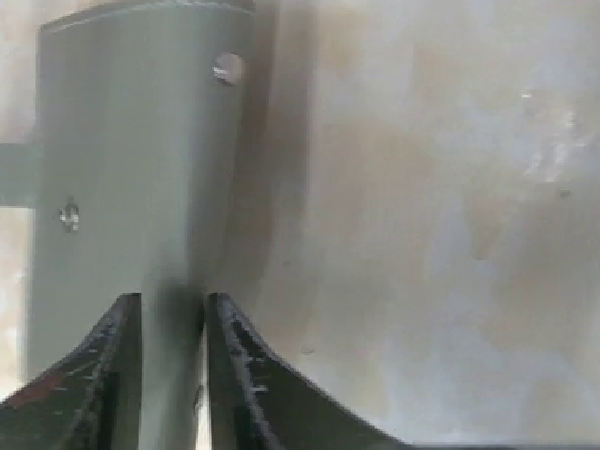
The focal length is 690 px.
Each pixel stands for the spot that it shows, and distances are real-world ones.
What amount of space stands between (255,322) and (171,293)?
1.17 inches

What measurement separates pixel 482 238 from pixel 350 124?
0.128ft

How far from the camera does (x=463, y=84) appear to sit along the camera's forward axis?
0.15 meters

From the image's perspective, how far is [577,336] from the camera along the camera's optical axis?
0.15 m

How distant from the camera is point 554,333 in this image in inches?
5.81

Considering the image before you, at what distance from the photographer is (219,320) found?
0.12 meters

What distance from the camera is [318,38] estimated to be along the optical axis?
165mm

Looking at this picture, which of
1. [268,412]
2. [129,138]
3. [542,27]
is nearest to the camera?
[268,412]

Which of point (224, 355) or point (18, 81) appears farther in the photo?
point (18, 81)

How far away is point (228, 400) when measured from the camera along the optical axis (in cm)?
9.5

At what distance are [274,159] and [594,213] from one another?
0.236 ft

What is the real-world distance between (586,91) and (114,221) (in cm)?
10.9

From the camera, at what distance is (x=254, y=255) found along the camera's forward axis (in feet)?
0.59

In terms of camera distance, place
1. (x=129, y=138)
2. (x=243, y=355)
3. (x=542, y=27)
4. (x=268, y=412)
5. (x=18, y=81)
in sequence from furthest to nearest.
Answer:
(x=18, y=81) → (x=129, y=138) → (x=542, y=27) → (x=243, y=355) → (x=268, y=412)

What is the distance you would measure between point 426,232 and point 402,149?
19 mm

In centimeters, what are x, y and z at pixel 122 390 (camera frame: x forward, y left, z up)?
(10.0, 2.6, -2.5)

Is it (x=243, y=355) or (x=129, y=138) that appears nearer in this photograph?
(x=243, y=355)

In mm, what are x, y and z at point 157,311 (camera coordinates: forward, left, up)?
(162, 34, -21)

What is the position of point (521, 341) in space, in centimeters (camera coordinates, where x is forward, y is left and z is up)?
(15.1, -4.5, -2.4)

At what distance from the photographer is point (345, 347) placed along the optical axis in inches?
6.70

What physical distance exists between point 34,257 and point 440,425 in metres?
0.13

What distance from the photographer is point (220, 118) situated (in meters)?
0.15

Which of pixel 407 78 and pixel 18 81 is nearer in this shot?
pixel 407 78
